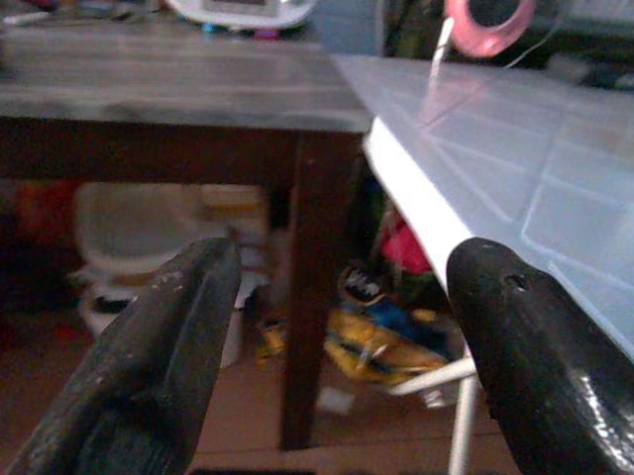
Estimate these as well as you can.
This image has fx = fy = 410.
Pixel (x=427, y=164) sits 308 mm from the camera.
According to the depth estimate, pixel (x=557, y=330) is 64 mm from the camera.
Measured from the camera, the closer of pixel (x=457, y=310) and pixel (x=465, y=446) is pixel (x=457, y=310).
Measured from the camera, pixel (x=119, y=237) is 833 mm away.
